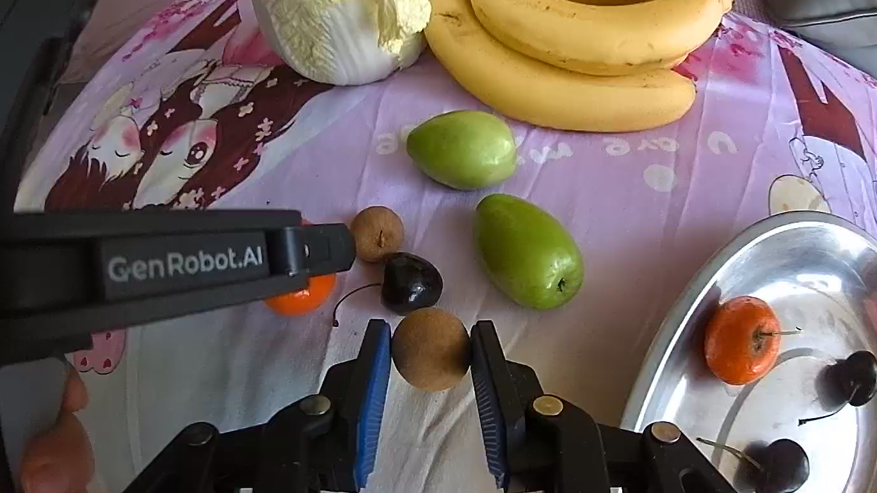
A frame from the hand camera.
What width must the gripper clear to close on the rounder green fruit @ (x=466, y=150)? Give it in cm.
5.2
How do the rounder green fruit @ (x=466, y=150) and the small round brown fruit @ (x=431, y=349) compare, which is closer to the camera?
small round brown fruit
